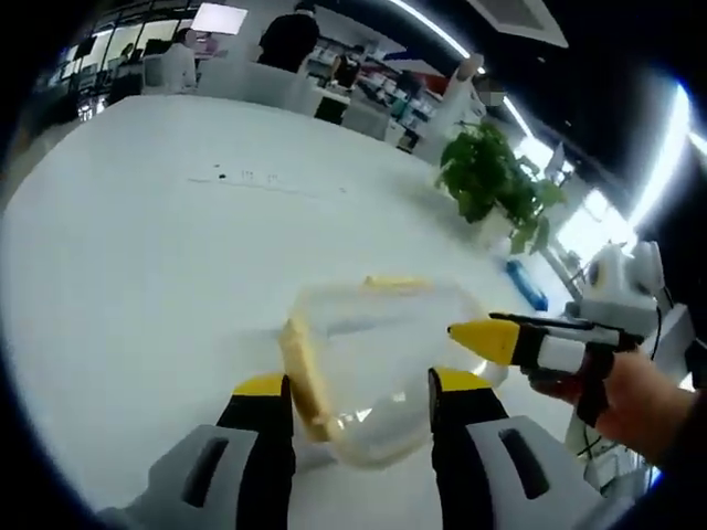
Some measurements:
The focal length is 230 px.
Question: Estimate depth: the spot at pixel (x=373, y=77). Give it in meters. Just the number.
Answer: 3.303

Question: Between the spot at pixel (x=234, y=193) and the spot at pixel (x=368, y=230), which is nearer the lens?
Answer: spot at pixel (x=234, y=193)

Question: How much distance lies between the spot at pixel (x=453, y=106) and the spot at pixel (x=411, y=263), point to point (meters)? Just the number.
Answer: 1.317

Question: Could you estimate how much farther the spot at pixel (x=453, y=106) is from the camera than the spot at pixel (x=411, y=263) (meters)? Just the number.
Answer: 0.759

Question: Work out how far the spot at pixel (x=253, y=340) is from the camera's viewpoint. Give it in meters. Just the number.
Answer: 0.161

Question: Looking at this photo, what's the depth of the spot at pixel (x=365, y=114) (meters)? Just the number.
Answer: 1.660

